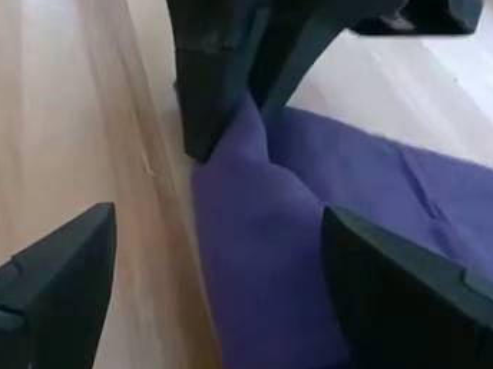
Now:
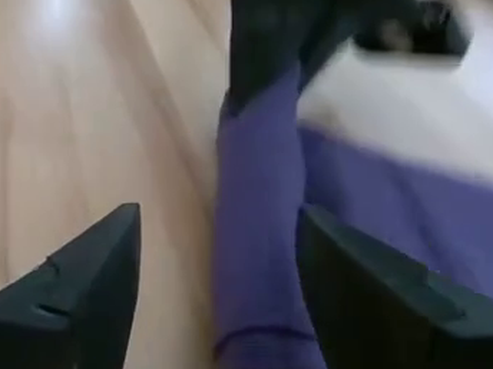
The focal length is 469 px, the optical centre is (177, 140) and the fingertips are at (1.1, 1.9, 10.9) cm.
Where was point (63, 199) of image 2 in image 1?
out of view
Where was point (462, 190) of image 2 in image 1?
[463, 175]
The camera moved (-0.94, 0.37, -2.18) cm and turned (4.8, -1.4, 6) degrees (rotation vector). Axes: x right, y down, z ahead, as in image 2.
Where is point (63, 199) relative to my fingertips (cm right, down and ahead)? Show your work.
Same point in image 1: out of view, so can't triangulate
Depth by eye ≈ 15.1 cm
Right of the camera = (x - centre x) * depth / focal length = (63 - 177) * 15.1 / 469 = -3.7 cm
Down from the camera = (y - centre y) * depth / focal length = (199 - 140) * 15.1 / 469 = 1.9 cm
Offset = (right, down, depth) - fingertips = (-3.7, 1.9, 15.1) - (1.1, 1.9, 10.9) = (-4.8, 0.0, 4.2) cm
Between the fingers? no
